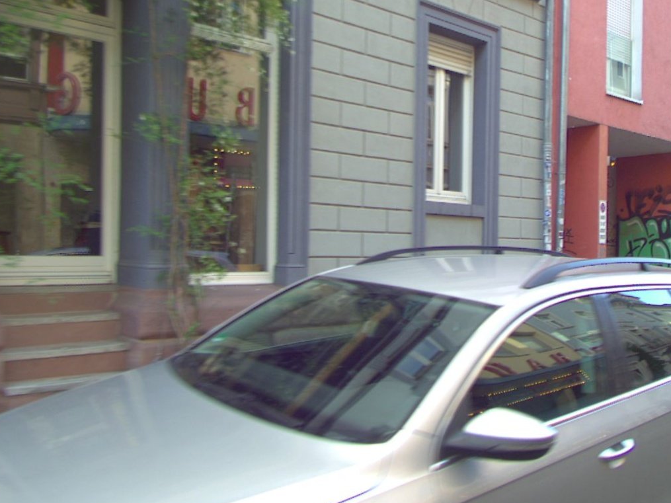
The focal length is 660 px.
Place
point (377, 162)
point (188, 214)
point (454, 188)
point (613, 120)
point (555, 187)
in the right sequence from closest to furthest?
point (188, 214), point (377, 162), point (454, 188), point (555, 187), point (613, 120)

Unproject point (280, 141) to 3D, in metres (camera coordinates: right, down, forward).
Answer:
(-0.51, -1.00, 6.22)

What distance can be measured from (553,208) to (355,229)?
124 inches

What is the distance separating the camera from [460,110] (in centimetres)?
806

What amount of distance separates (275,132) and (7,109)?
4906mm

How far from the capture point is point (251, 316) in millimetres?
3136

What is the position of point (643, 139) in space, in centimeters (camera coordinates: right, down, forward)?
(517, -180, 1072)

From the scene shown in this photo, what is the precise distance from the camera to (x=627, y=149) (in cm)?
1176

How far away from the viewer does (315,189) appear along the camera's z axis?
243 inches

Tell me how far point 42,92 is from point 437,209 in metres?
5.98

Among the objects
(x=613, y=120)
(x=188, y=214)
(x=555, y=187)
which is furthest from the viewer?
(x=613, y=120)

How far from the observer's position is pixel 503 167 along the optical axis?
7808 mm

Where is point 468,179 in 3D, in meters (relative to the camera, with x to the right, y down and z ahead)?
(1.62, -0.85, 7.90)

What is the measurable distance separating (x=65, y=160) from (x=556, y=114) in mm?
6077

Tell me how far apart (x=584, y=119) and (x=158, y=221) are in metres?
6.48

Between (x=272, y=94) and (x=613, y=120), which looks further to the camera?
(x=613, y=120)

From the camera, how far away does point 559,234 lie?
8368mm

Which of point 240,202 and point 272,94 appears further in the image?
point 240,202

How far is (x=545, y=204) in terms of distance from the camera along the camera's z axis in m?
8.28

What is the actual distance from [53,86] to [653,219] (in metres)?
10.2

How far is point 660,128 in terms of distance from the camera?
33.0 ft

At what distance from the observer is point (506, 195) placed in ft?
25.8

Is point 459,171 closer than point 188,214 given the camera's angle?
No
